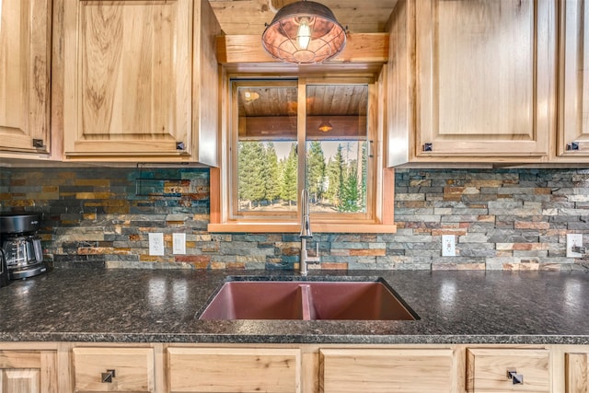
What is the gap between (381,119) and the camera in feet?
5.20

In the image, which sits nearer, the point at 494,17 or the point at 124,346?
the point at 124,346

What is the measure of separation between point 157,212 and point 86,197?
39 centimetres

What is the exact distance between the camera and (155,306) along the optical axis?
1066 mm

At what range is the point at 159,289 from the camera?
1250 mm

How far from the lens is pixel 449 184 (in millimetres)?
1524

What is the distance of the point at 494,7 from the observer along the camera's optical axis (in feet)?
3.87

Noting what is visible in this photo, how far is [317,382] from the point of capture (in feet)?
2.95

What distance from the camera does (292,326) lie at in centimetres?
92

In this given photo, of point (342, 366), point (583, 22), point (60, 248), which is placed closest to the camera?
point (342, 366)

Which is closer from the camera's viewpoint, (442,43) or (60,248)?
(442,43)

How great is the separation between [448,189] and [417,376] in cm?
97

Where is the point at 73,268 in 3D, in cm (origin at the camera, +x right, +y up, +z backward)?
(-117, -38, -155)

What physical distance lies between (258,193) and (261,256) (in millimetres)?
365

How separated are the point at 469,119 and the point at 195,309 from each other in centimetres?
129

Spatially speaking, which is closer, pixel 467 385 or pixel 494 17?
pixel 467 385

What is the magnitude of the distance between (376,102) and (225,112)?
33.1 inches

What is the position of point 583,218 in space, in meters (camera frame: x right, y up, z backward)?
(1.49, -0.11, -1.51)

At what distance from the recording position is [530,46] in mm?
1180

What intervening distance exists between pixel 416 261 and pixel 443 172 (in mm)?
486

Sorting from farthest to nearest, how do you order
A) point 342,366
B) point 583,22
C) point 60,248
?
point 60,248 > point 583,22 > point 342,366

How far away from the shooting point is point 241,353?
0.89m

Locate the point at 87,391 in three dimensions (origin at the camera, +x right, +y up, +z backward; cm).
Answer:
(-64, -60, -91)
